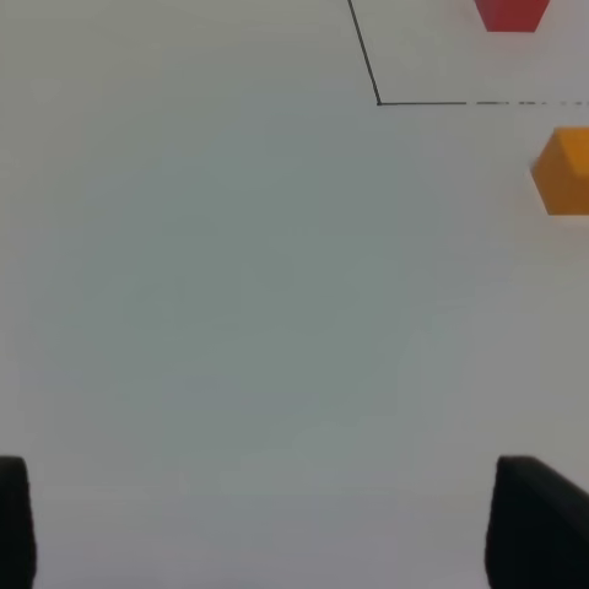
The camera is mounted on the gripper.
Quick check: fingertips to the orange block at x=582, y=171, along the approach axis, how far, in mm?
349 mm.
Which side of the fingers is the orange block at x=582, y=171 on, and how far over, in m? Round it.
Right by 0.20 m.
